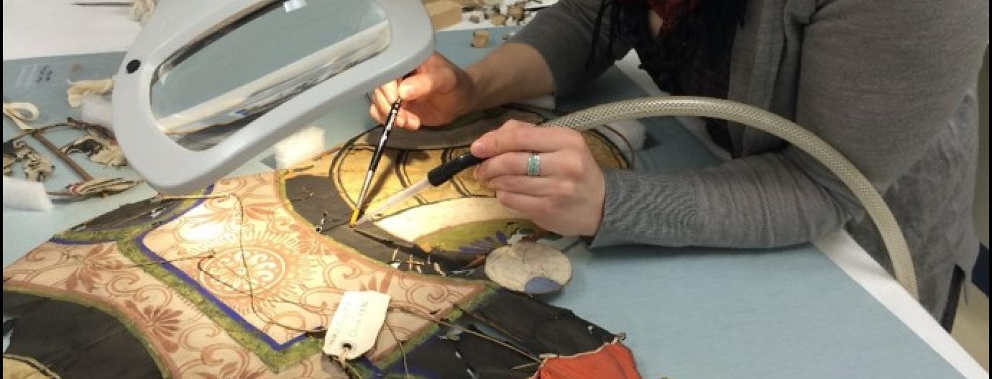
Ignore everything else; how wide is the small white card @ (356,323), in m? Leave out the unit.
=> 0.038
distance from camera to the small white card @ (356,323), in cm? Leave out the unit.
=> 102.9
